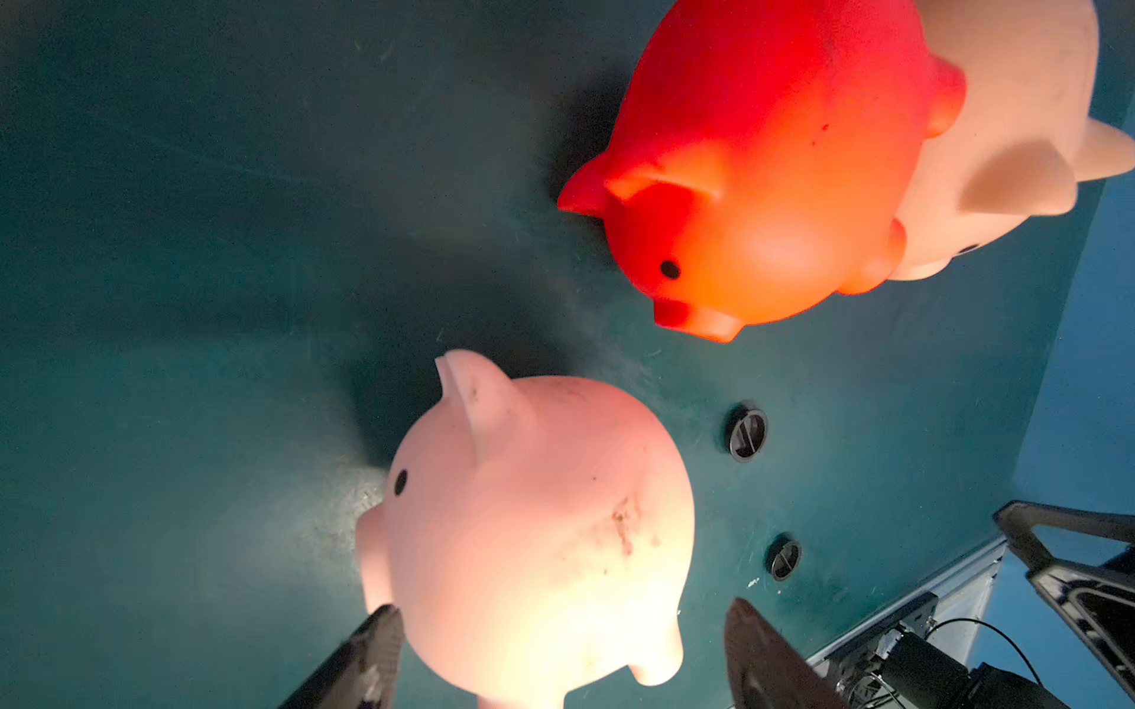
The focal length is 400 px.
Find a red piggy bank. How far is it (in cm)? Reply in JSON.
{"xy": [786, 104], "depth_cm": 10.6}
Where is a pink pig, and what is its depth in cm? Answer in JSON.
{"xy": [526, 537], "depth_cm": 10.7}
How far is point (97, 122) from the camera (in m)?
0.116
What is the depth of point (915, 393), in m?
0.366
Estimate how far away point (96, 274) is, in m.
0.123
